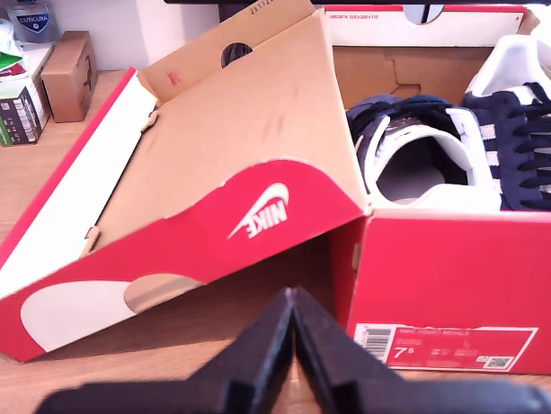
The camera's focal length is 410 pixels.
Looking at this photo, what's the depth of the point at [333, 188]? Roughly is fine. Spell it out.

fifteen centimetres

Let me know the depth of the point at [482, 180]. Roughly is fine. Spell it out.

twenty-five centimetres

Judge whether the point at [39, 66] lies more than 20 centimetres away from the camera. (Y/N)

Y

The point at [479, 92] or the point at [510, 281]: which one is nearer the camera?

the point at [510, 281]

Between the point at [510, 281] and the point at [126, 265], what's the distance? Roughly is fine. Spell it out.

seventeen centimetres

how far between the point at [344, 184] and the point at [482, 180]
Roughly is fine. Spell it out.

twelve centimetres

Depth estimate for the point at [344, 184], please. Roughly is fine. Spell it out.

eighteen centimetres

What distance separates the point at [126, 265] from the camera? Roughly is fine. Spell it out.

seventeen centimetres

